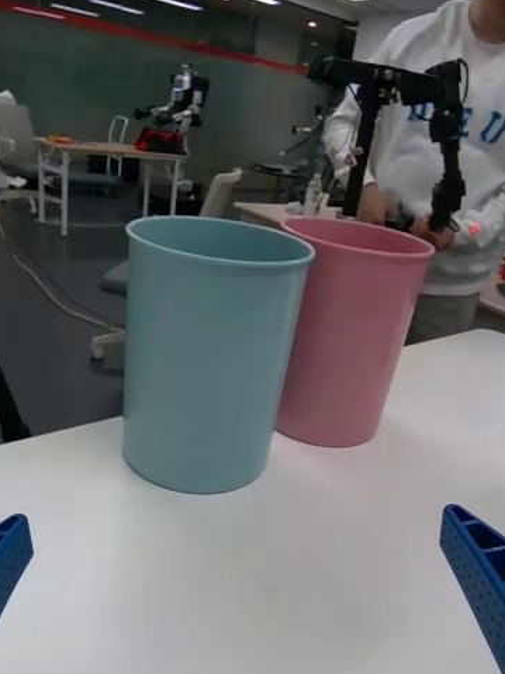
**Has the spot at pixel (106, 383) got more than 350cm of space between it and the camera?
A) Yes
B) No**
B

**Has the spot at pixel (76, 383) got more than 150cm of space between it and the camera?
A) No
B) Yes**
B

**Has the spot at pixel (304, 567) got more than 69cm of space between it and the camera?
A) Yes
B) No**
B

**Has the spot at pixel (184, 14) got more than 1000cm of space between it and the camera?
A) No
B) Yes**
A

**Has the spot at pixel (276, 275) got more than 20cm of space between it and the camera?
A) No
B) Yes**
B

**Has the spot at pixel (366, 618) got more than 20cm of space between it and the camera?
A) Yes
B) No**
A

